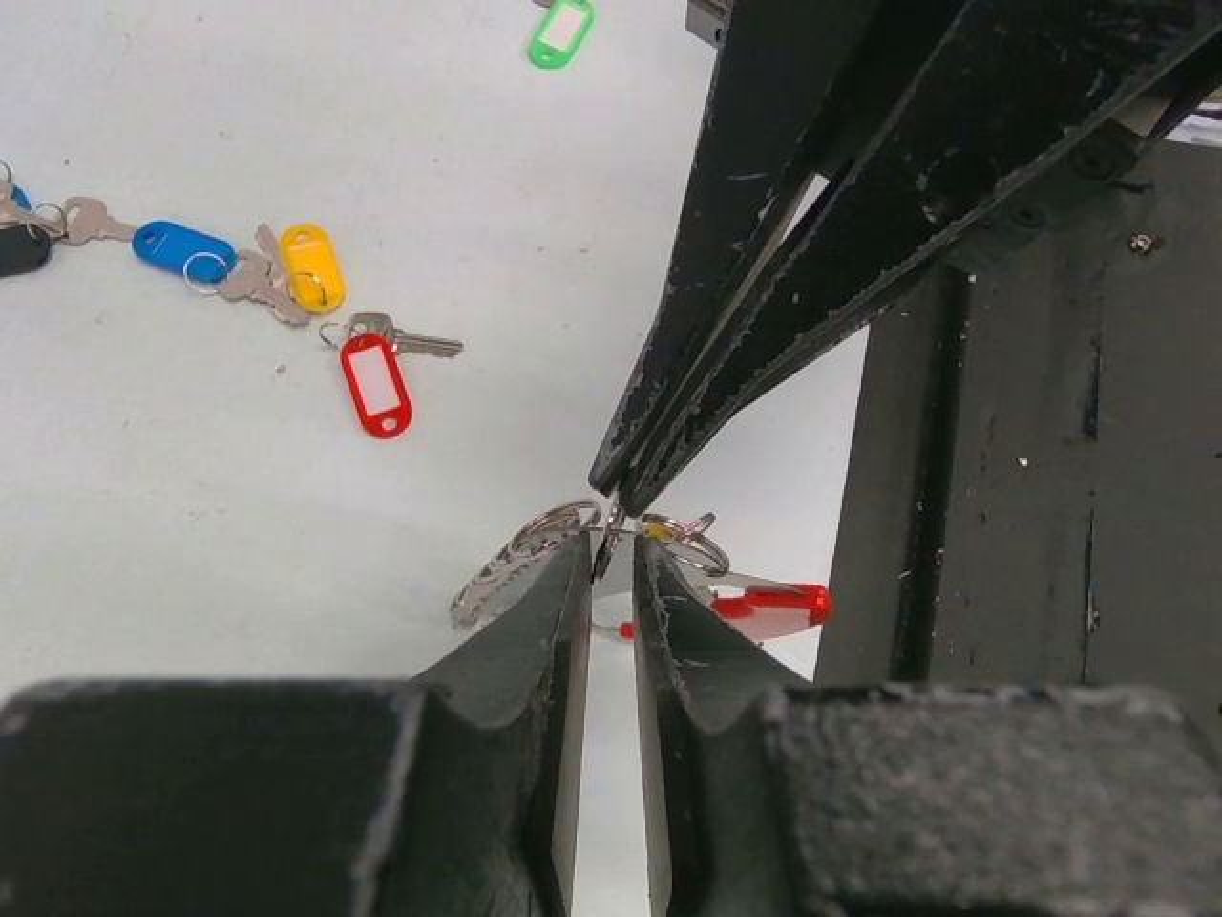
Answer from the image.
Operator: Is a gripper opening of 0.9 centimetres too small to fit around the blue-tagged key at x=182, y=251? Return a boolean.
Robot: true
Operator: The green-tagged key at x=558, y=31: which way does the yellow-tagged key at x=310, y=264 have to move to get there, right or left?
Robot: right
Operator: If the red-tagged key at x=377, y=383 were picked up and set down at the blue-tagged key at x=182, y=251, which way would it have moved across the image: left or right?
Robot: left
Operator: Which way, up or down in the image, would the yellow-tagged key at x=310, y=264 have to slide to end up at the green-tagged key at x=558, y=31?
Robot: up
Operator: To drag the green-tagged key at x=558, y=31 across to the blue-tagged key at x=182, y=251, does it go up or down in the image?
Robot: down
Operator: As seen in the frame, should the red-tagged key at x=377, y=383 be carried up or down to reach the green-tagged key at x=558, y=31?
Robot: up
